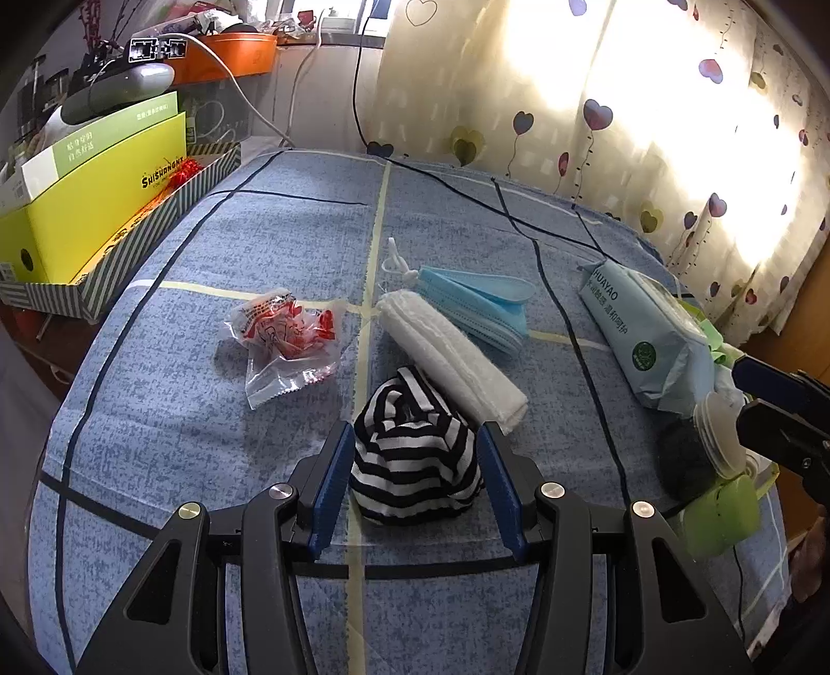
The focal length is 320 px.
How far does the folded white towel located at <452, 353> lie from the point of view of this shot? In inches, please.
Around 6.3 in.
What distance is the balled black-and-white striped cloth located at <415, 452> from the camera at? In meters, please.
Somewhere near 0.127 m.
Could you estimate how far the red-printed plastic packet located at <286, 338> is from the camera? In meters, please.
Depth: 0.156 m.
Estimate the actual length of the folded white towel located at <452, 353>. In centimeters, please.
It's about 10.2 cm long.
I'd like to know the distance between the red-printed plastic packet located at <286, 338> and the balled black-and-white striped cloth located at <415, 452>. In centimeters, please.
About 8.7 cm.
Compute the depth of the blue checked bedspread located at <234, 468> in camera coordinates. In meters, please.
Roughly 0.125 m from the viewpoint.
